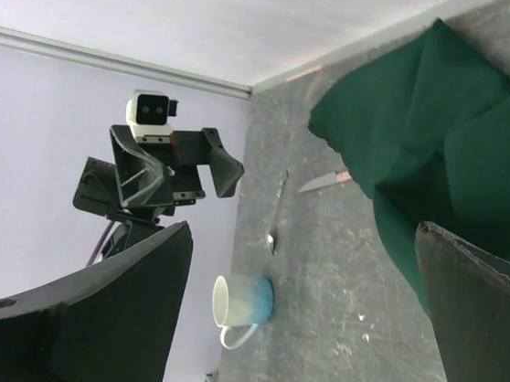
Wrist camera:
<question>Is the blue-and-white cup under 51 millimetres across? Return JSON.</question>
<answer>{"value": false}</answer>
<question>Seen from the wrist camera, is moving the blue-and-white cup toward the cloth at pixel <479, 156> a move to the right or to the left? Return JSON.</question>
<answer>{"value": "right"}</answer>
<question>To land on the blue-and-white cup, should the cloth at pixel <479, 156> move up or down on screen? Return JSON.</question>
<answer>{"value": "down"}</answer>
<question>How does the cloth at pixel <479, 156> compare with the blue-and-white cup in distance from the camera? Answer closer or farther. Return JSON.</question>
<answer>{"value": "closer"}</answer>
